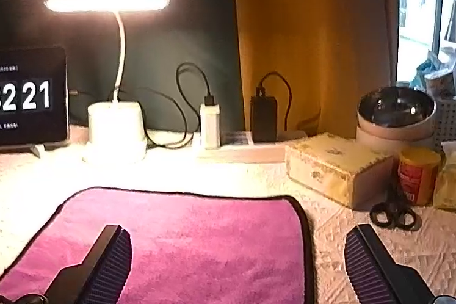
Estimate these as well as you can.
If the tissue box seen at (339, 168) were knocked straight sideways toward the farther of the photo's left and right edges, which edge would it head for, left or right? left
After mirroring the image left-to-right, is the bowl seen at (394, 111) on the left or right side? left
